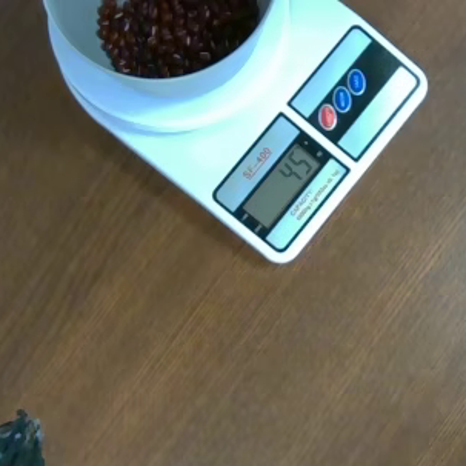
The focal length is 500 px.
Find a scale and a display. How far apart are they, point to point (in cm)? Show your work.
Scale: pixel (266, 143), depth ≈ 30.2 cm
Display: pixel (297, 168), depth ≈ 30.4 cm
Gap in the image plane ≈ 2.4 cm
Depth gap = 30.4 - 30.2 = 0.2 cm
Distance = sqrt(gap in the image plane^2 + depth gap^2) = sqrt(2.4^2 + 0.2^2) = 2.4 cm
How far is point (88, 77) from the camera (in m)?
0.28
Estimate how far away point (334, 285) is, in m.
0.32
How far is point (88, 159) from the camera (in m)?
0.32
